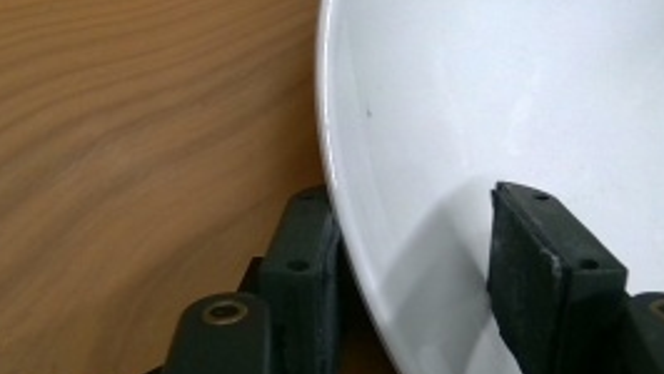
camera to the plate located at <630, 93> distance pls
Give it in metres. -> 0.143 metres
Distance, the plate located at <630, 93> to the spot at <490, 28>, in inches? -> 2.0 inches
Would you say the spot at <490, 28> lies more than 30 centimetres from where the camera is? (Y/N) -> N
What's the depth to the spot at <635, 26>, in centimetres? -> 15.2 centimetres
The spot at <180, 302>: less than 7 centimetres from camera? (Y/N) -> N
